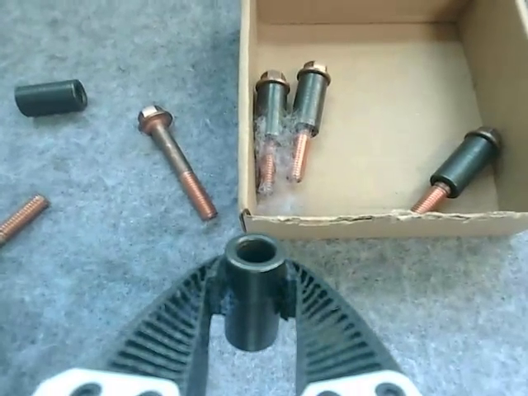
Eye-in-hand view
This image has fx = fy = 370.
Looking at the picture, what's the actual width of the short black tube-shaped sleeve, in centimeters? Around 1.8 cm across.
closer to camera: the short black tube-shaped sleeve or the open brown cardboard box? The open brown cardboard box is closest.
